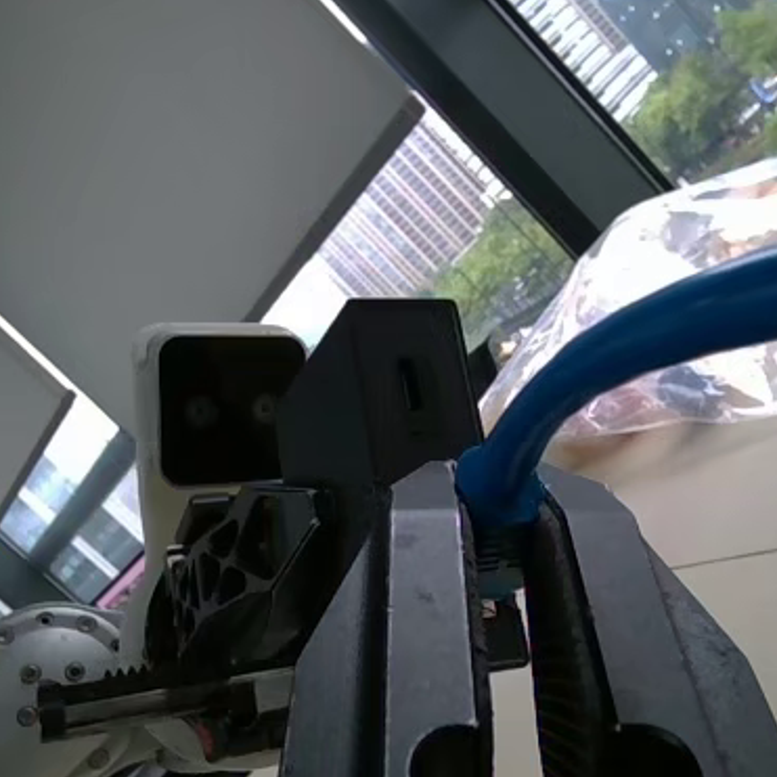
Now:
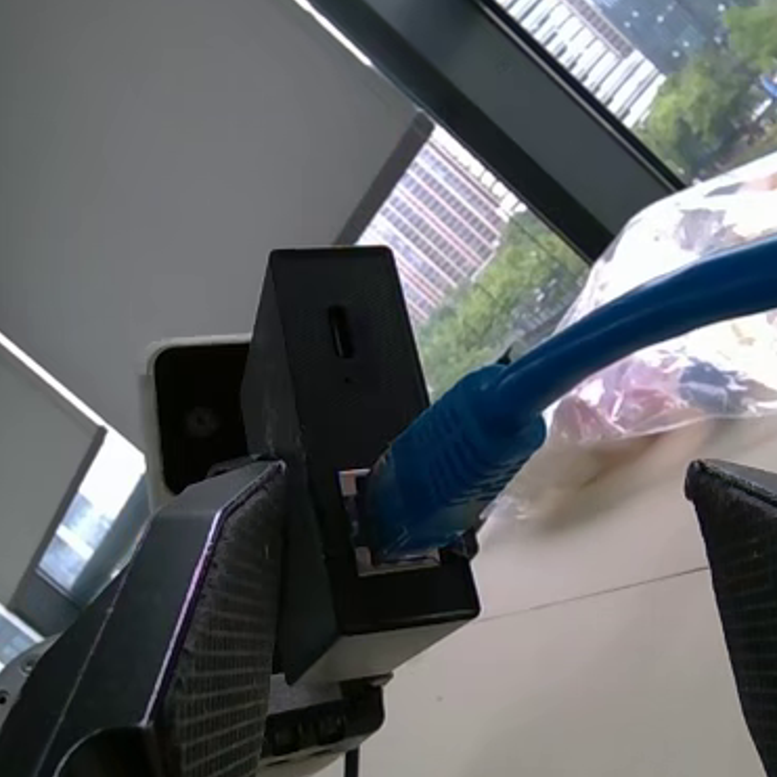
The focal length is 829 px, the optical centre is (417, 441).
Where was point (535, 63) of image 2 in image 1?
[530, 51]
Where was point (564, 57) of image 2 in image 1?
[558, 46]
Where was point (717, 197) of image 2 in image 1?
[704, 201]
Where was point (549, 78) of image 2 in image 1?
[543, 67]
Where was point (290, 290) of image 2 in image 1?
moved
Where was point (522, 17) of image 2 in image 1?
[519, 3]
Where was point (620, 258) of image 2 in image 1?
[606, 256]
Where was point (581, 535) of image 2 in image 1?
hidden
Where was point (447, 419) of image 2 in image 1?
moved
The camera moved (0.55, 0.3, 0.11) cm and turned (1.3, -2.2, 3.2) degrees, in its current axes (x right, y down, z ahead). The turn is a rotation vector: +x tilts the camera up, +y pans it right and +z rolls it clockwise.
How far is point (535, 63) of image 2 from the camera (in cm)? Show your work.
In image 1: (530, 51)
Lens distortion: small
Without the rotation = (530, 51) rotated by (-1.3, 2.2, -3.2) degrees = (540, 65)
Parallax in x = 540 - 535 = 5 px, too small to triangulate
Depth by eye ~ 106.0 cm
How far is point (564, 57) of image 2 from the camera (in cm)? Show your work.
In image 1: (558, 46)
Lens distortion: small
Without the rotation = (558, 46) rotated by (-1.3, 2.2, -3.2) degrees = (568, 58)
Parallax in x = 568 - 564 = 4 px, too small to triangulate
Depth by eye ~ 109.7 cm
